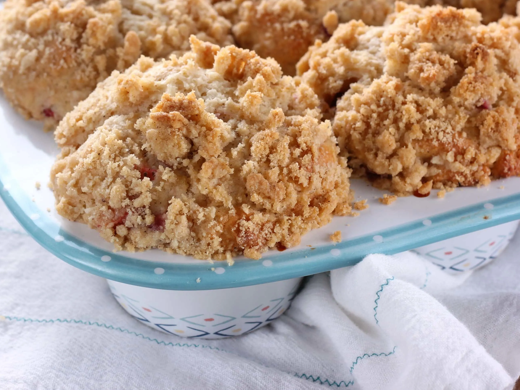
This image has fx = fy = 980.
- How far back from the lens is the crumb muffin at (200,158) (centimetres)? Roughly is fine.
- Around 30 centimetres.
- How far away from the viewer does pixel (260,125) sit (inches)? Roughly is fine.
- Around 12 inches.
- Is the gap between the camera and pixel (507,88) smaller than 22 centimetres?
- No.
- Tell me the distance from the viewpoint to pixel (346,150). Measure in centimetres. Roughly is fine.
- Around 33 centimetres.
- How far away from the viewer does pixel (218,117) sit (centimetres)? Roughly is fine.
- Around 31 centimetres.
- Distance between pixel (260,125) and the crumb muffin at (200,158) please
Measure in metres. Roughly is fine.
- Around 0.02 metres.
